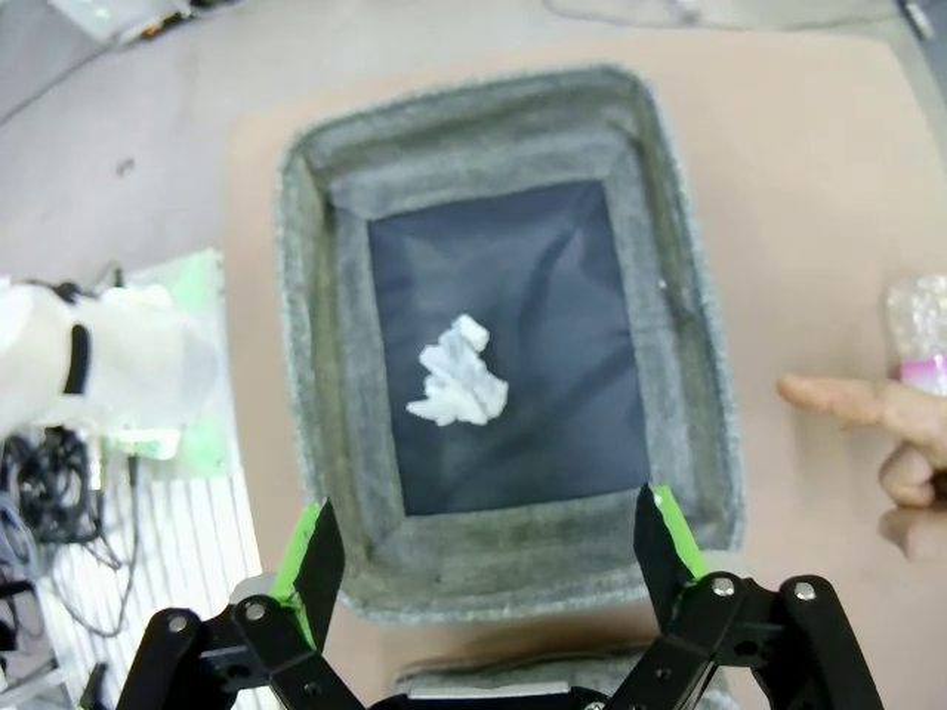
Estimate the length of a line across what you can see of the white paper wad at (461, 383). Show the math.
Real span ≈ 6.6 cm
Opposite edges: (451, 424), (477, 322)
Span in pixels = √((477 - 451)² + (424 - 322)²) = 105 px
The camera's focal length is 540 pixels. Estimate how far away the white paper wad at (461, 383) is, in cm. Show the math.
Distance = focal length × real span / span in pixels = 540 × 6.6 / 105 = 33.9 cm
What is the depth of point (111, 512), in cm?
54.1
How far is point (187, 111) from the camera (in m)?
1.448
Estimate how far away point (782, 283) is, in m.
0.327
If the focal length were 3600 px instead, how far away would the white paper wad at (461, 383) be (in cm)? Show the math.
Distance = focal length × real span / span in pixels = 3600 × 6.6 / 105 = 226.3 cm
